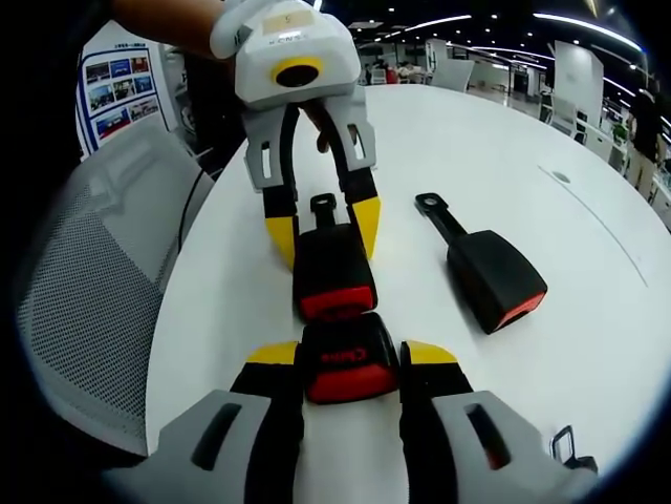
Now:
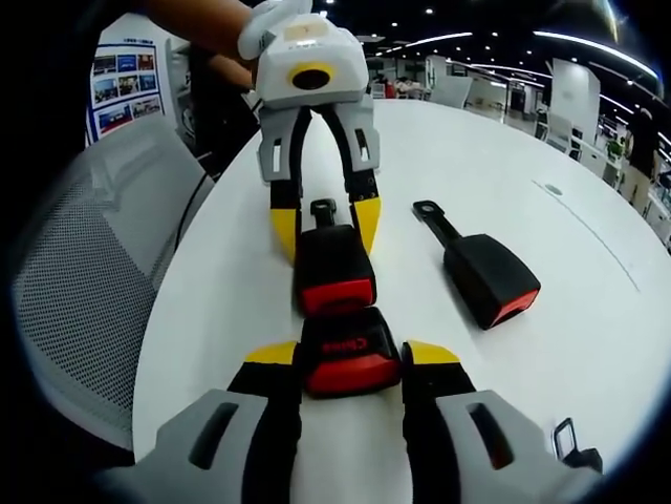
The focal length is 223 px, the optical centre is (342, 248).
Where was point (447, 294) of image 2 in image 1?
[450, 295]
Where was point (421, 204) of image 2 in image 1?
[424, 197]
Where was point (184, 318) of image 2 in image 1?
[189, 325]
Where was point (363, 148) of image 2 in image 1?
[357, 145]
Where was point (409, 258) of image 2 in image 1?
[411, 257]
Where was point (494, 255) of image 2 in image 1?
[499, 254]
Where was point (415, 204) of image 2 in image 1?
[418, 197]
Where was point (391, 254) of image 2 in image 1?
[393, 253]
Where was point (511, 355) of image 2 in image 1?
[514, 359]
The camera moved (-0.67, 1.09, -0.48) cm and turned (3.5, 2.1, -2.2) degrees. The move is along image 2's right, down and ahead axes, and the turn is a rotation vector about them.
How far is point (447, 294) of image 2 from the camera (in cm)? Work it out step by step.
Same point in image 1: (450, 295)
Lens distortion: too large to triangulate
Depth by eye: about 14.7 cm
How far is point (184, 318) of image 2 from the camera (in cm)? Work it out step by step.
Same point in image 1: (189, 325)
Lens distortion: too large to triangulate
Depth by eye: about 14.4 cm
